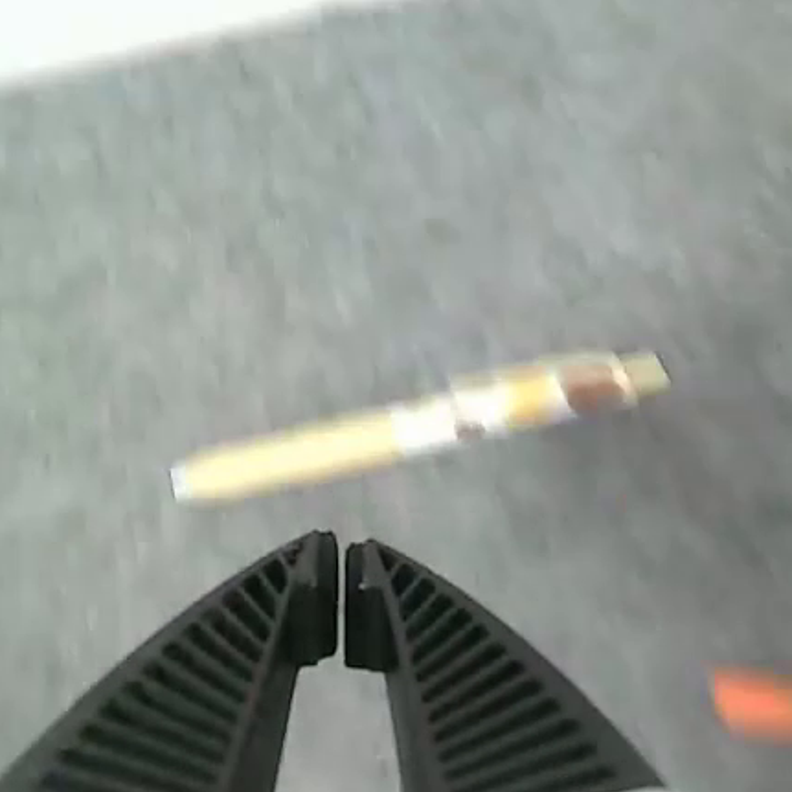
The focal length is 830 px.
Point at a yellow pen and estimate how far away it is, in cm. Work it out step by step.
Position in the image: (410, 427)
Endpoints: (171, 485), (661, 362)
Span in the image = sqrt((661 - 171)**2 + (485 - 362)**2) = 505 px
Actual span ~ 15.5 cm
Depth = focal length * actual span / span in the image = 830 * 15.5 / 505 = 25.5 cm
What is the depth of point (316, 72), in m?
0.310
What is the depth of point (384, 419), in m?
0.257
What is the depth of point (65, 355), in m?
0.284
